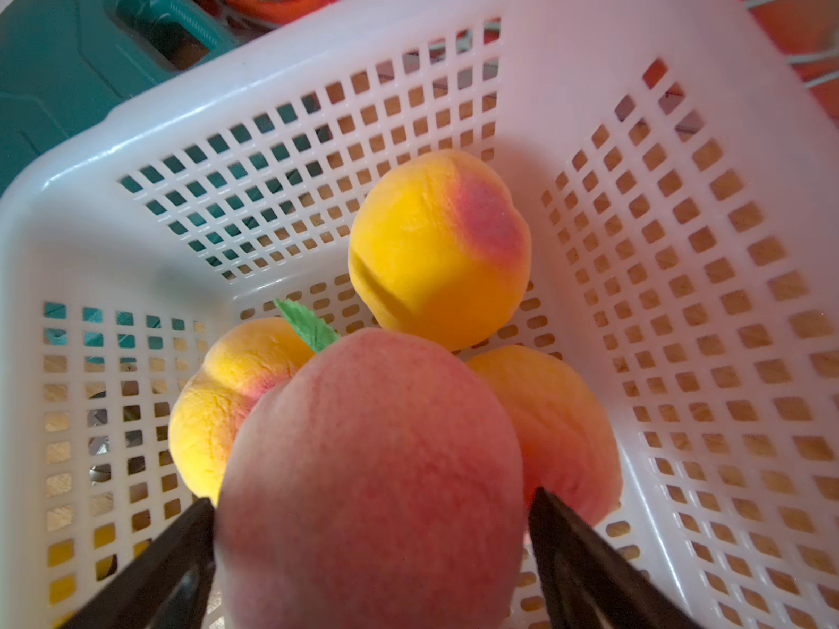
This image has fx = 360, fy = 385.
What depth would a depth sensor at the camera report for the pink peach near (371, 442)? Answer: 7.7cm
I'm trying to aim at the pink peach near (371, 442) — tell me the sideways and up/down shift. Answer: left by 0.2cm / up by 3.0cm
